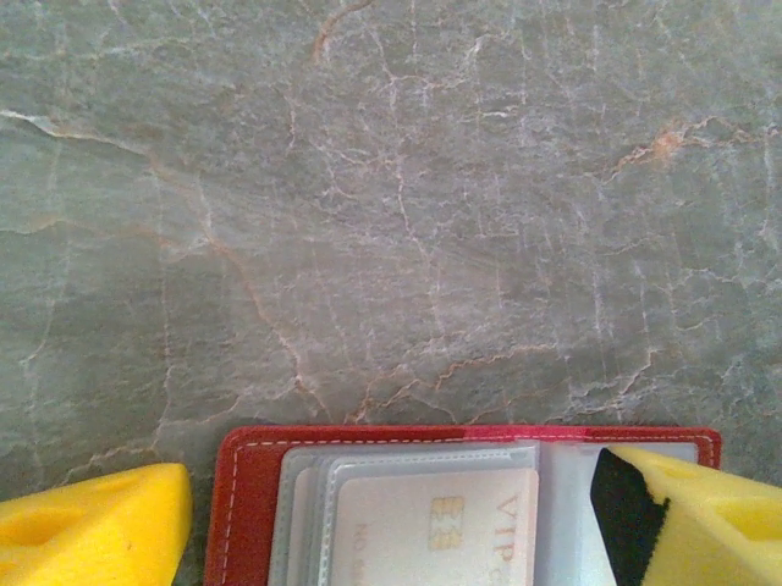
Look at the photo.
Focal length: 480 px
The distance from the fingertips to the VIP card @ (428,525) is 2.2 centimeters.
